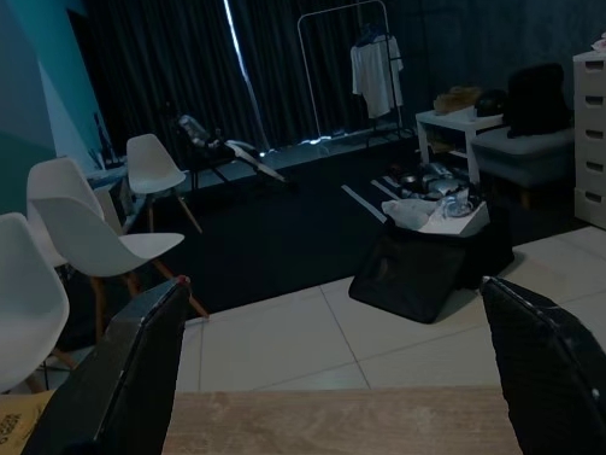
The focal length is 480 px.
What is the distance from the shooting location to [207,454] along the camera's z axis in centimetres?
37.2

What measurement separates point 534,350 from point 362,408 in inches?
12.88

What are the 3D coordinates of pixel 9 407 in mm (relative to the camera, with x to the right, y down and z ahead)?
(-241, 147, 388)

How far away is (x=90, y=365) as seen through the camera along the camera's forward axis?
3.03 inches

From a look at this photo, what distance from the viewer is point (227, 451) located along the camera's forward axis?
37.1 cm

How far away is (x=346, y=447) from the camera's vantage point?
35.2 centimetres

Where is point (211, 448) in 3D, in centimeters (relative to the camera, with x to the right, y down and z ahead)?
(-7.3, 17.6, 37.8)

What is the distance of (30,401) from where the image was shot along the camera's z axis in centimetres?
39.6

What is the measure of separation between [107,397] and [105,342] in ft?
0.05

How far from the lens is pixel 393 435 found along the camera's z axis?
13.94 inches

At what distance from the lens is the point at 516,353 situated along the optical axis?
9.1 cm

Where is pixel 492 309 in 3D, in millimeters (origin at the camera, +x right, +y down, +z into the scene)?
(42, 18, 107)

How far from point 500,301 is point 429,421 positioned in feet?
0.96

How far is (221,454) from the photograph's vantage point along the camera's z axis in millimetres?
369

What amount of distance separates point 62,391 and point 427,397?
1.170ft

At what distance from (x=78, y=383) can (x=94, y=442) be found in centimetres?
1.3

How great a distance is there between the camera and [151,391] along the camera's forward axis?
0.08 m
